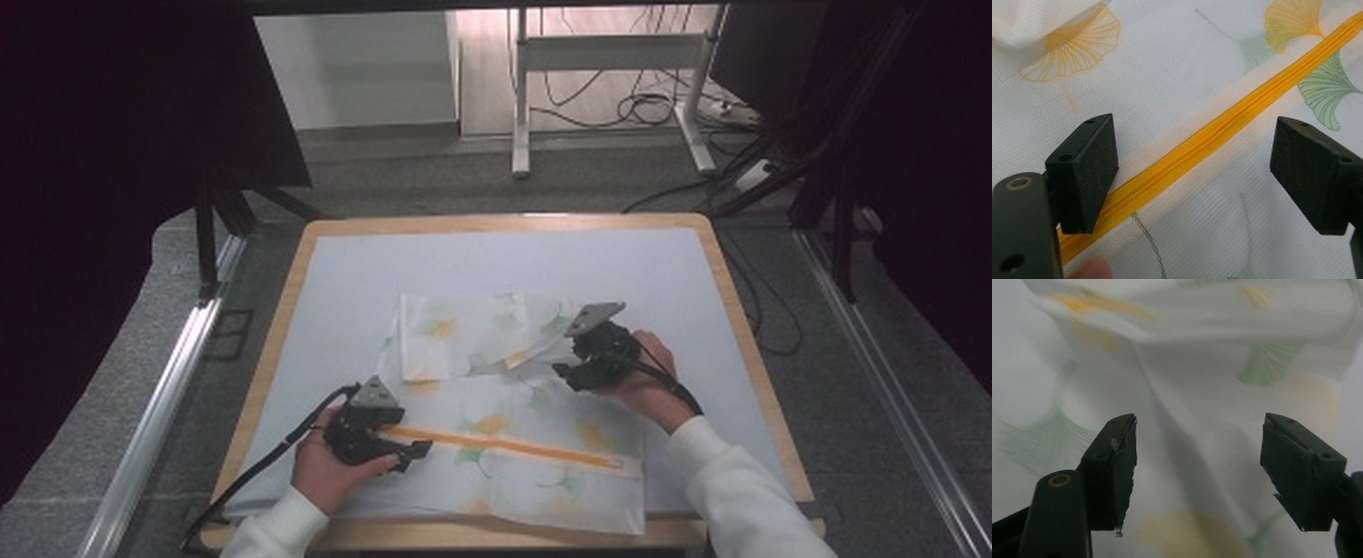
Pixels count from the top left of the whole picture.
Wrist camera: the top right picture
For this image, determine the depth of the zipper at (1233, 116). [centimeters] approx. 12.8 centimeters
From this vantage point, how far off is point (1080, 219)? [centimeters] approx. 7.2 centimeters
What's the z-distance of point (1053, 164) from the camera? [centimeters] approx. 6.7 centimeters
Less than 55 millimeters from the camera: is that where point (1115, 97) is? no
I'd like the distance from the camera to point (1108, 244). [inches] approx. 3.9 inches
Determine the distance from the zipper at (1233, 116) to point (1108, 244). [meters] approx. 0.083 meters
